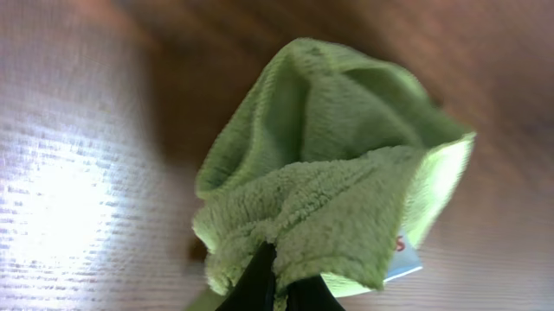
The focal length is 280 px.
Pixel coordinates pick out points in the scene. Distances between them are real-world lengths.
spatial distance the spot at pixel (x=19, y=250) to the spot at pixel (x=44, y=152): 0.047 m
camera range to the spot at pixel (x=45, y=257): 0.126 m
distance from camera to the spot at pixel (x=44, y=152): 0.114 m
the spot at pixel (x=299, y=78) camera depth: 0.139 m
